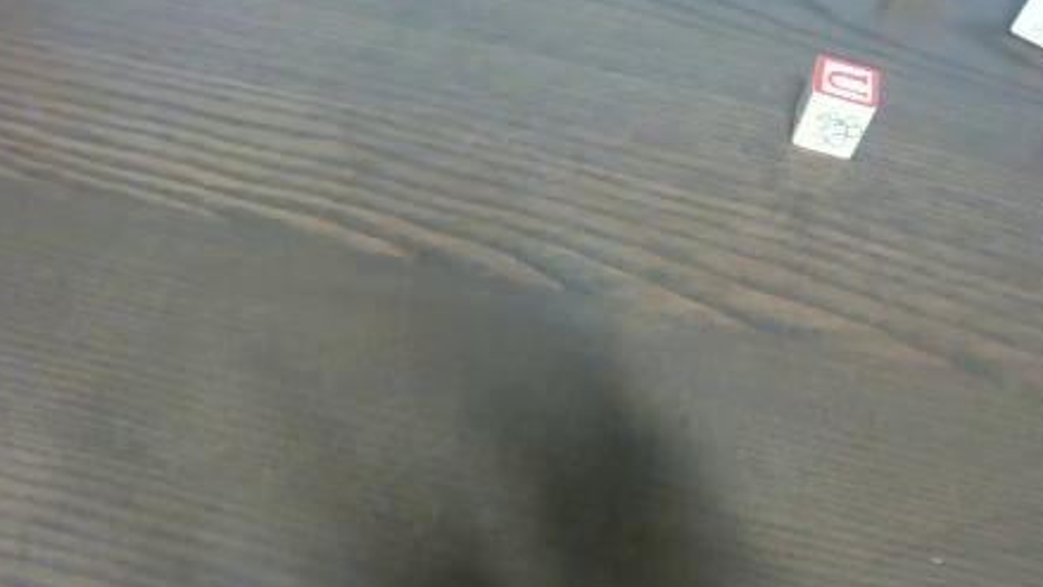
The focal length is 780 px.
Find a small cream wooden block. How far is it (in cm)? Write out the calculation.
Position in the image: (839, 103)
Edges: (822, 153), (853, 63)
Size in pixels = √((853 - 822)² + (153 - 63)²) = 95 px
Actual size ≈ 4.1 cm
Depth = focal length · actual size / size in pixels = 780 · 4.1 / 95 = 33.7 cm
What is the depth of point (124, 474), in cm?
24.3
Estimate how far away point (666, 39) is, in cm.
39.8
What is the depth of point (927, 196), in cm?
36.1
